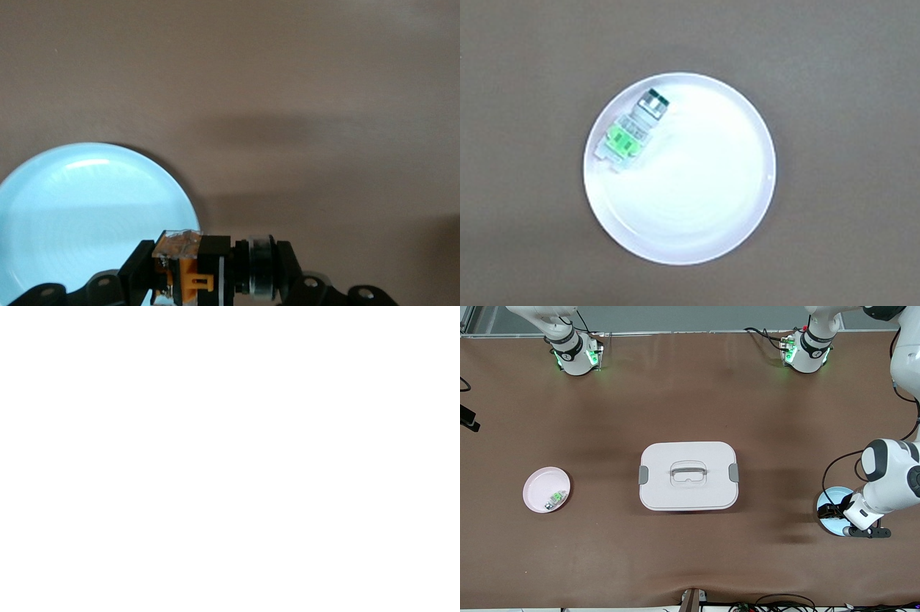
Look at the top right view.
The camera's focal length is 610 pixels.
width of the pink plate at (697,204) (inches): 7.3
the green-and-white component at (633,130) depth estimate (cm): 56.8
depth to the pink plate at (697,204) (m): 0.599
